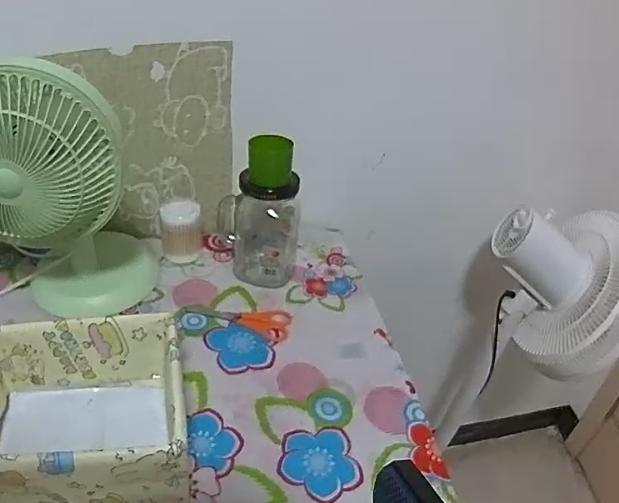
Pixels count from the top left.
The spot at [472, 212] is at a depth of 0.864 meters.
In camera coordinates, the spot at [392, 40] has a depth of 0.665 meters.
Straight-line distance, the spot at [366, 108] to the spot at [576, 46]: 0.403 meters.
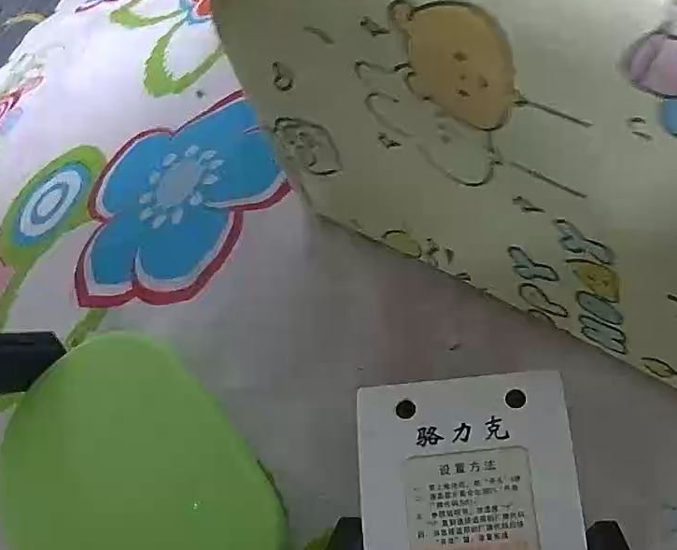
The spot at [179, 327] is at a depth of 0.158 meters.
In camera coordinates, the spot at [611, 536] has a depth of 0.089 meters.
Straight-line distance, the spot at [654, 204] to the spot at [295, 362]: 0.095 meters.
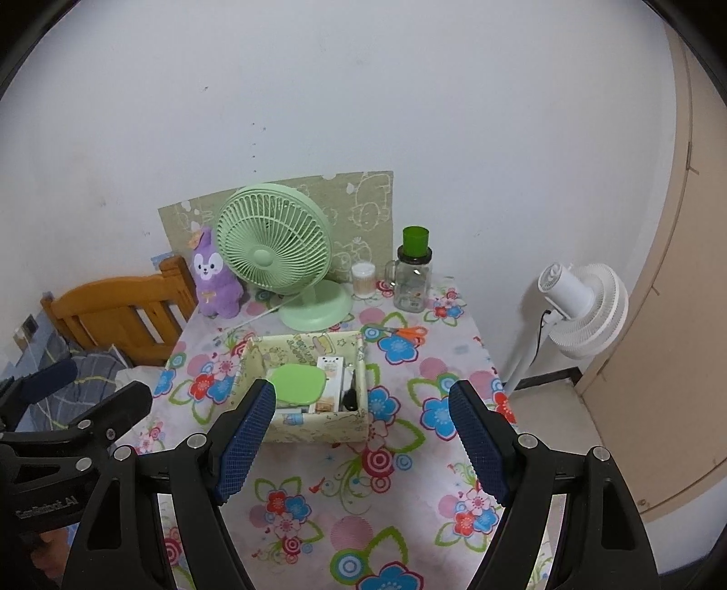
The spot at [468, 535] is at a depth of 0.267 meters.
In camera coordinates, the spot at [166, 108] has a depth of 0.385 meters.
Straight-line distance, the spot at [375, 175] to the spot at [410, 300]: 0.284 meters.
